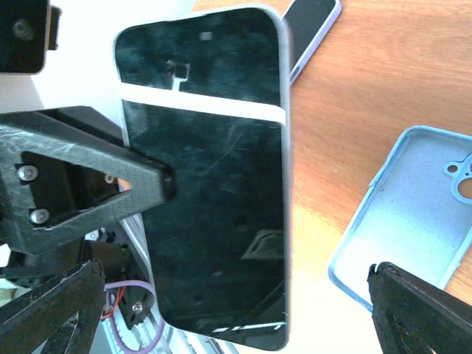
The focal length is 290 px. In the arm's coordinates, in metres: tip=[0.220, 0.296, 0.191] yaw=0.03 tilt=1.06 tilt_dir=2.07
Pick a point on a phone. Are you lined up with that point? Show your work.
Phone: at (310, 18)
Going straight down, the gripper lands at: (288, 284)
Gap right in the picture ≈ -0.013 m, ignoring height (the point only appears right of the landing spot because of the viewpoint)
Gap up in the picture ≈ 0.306 m
Picture right, in the arm's axes = (cos(yaw), sin(yaw)) = (cos(0.03), sin(0.03)) = (1.000, 0.030)
Picture up, in the arm's axes = (-sin(yaw), cos(yaw)) = (-0.030, 1.000)
Move = gap right × picture right + gap up × picture up = -0.013 × (1.000, 0.030) + 0.306 × (-0.030, 1.000) = (-0.022, 0.306) m
Target = tip + move = (0.220, 0.296) + (-0.022, 0.306) = (0.198, 0.602) m
Length of the move = √((-0.022)² + 0.306²) = 0.307 m
Lined up (within 0.02 m)? 0.307 ≥ 0.02, so no
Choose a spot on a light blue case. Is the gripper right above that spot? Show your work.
Light blue case: at (410, 223)
Going straight down, the gripper lands at: (288, 284)
Gap right in the picture ≈ 0.031 m
Gap up in the picture ≈ 0.051 m
Picture right, in the arm's axes = (cos(yaw), sin(yaw)) = (cos(0.03), sin(0.03)) = (1.000, 0.030)
Picture up, in the arm's axes = (-sin(yaw), cos(yaw)) = (-0.030, 1.000)
Move = gap right × picture right + gap up × picture up = 0.031 × (1.000, 0.030) + 0.051 × (-0.030, 1.000) = (0.029, 0.052) m
Target = tip + move = (0.220, 0.296) + (0.029, 0.052) = (0.249, 0.348) m
Length of the move = √(0.029² + 0.052²) = 0.060 m
Lined up (within 0.02 m)? 0.060 ≥ 0.02, so no
